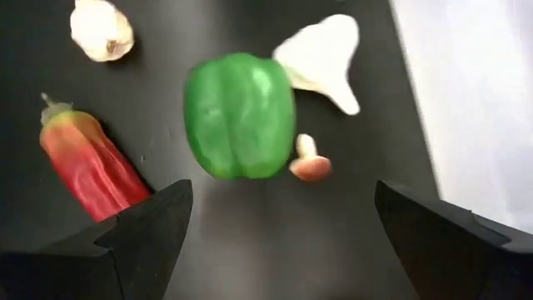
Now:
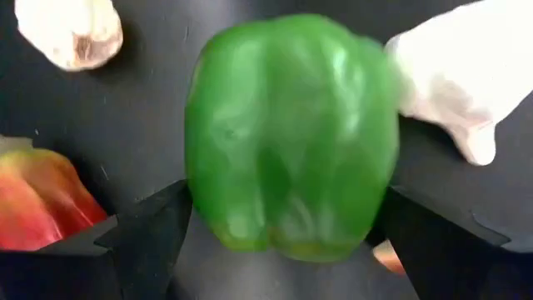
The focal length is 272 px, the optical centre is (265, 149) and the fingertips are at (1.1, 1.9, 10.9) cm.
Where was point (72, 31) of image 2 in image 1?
[106, 37]
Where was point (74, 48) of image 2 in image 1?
[106, 48]
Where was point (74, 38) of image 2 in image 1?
[107, 42]
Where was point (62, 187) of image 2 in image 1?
[97, 135]
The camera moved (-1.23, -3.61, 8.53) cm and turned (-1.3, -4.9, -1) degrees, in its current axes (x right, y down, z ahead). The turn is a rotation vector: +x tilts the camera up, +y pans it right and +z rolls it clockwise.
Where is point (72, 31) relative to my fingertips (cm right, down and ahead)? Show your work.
Match in image 1: (106, 37)
Lens distortion: small
Without the rotation = (106, 37) rotated by (1.3, 4.9, 1) degrees = (136, 32)
Parallax in x = 136 - 72 = 64 px
Pixels from centre = 136 - 265 = -129 px
Depth = (focal length × move right - pixels from centre × move ahead) / parallax = (272 × (-1.23) - (-129) × 8.53) / 64 = (-334.56 - (-1100.37)) / 64 = 765.81 / 64 = 12.0 cm
Right of the camera = (x - centre x) × depth / focal length = (72 - 265) × 12.0 / 272 = -8.5 cm
Down from the camera = (y - centre y) × depth / focal length = (31 - 149) × 12.0 / 272 = -5.2 cm
Offset = (right, down, depth) - fingertips = (-8.5, -5.2, 12.0) - (1.1, 1.9, 10.9) = (-9.6, -7.1, 1.1) cm
Between the fingers? no
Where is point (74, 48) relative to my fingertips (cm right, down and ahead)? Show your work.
Match in image 1: (106, 48)
Lens distortion: small
Without the rotation = (106, 48) rotated by (1.3, 4.9, 1) degrees = (136, 43)
Parallax in x = 136 - 74 = 62 px
Pixels from centre = 136 - 265 = -129 px
Depth = (focal length × move right - pixels from centre × move ahead) / parallax = (272 × (-1.23) - (-129) × 8.53) / 62 = (-334.56 - (-1100.37)) / 62 = 765.81 / 62 = 12.4 cm
Right of the camera = (x - centre x) × depth / focal length = (74 - 265) × 12.4 / 272 = -8.7 cm
Down from the camera = (y - centre y) × depth / focal length = (48 - 149) × 12.4 / 272 = -4.6 cm
Offset = (right, down, depth) - fingertips = (-8.7, -4.6, 12.4) - (1.1, 1.9, 10.9) = (-9.8, -6.5, 1.5) cm
Between the fingers? no
